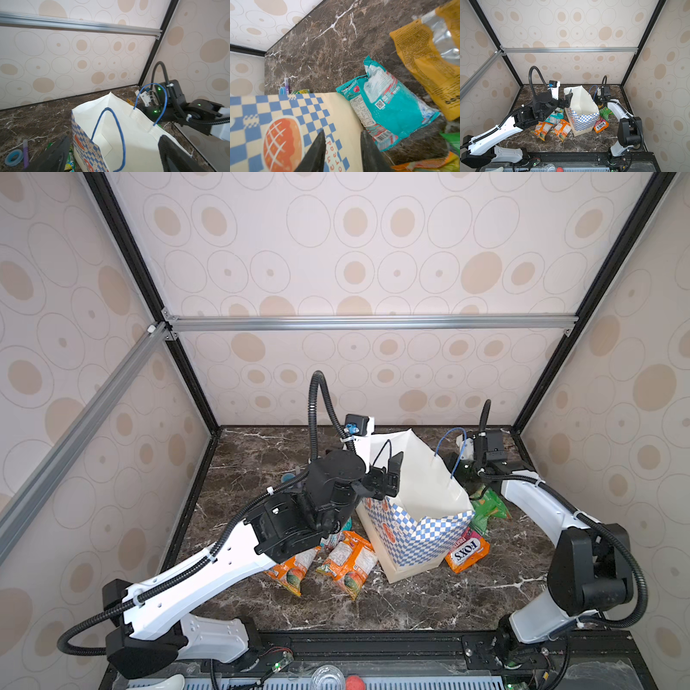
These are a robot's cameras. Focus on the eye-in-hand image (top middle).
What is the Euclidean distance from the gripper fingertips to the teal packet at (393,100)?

About 11.2 centimeters straight-line.

